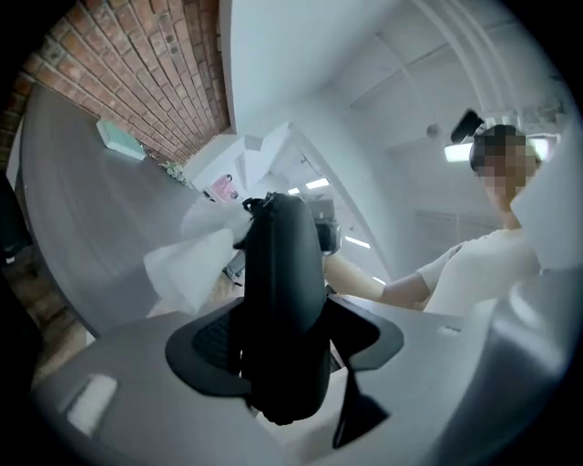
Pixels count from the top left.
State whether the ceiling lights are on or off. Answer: on
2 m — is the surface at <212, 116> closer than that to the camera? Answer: yes
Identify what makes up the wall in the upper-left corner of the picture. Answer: It is a wall of reddish-brown bricks.
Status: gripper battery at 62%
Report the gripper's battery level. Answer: 62%
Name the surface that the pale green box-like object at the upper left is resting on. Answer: the grey tabletop
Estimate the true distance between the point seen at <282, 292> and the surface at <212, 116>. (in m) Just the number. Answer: 1.4
